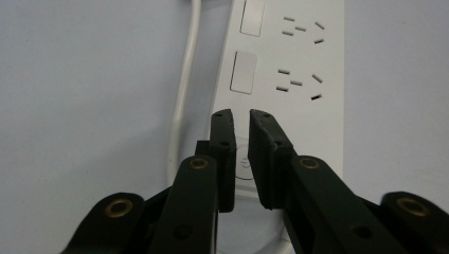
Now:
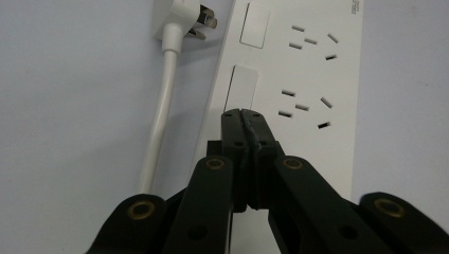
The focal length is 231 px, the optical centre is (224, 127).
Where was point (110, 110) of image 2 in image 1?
[148, 43]
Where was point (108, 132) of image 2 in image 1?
[147, 59]
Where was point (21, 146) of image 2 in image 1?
[82, 69]
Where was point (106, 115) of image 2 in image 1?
[145, 47]
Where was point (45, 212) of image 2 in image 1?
[103, 116]
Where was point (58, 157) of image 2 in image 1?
[110, 77]
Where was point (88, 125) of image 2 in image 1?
[131, 54]
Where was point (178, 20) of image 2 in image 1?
out of view
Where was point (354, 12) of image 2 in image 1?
out of view
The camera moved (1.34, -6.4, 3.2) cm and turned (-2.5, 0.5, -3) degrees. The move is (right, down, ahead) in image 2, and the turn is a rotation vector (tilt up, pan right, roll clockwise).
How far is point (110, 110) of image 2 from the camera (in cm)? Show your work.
Match in image 1: (148, 43)
Lens distortion: small
With the camera's turn undone = (148, 43) rotated by (2.5, -0.5, 3) degrees = (149, 27)
Shift in y = 27 - 110 = -83 px
Pixels from centre = 27 - 127 = -100 px
Depth = (focal length · move down - pixels from centre · move ahead) / shift = (231 · (-6.4) - (-100) · 3.2) / (-83) = (-1478.4 - (-320)) / (-83) = -1158.4 / (-83) = 14.0 cm
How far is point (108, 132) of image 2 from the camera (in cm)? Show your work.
Match in image 1: (147, 59)
Lens distortion: small
With the camera's turn undone = (147, 59) rotated by (2.5, -0.5, 3) degrees = (148, 44)
Shift in y = 44 - 132 = -88 px
Pixels from centre = 44 - 127 = -83 px
Depth = (focal length · move down - pixels from centre · move ahead) / shift = (231 · (-6.4) - (-83) · 3.2) / (-88) = (-1478.4 - (-265.6)) / (-88) = -1212.8 / (-88) = 13.8 cm
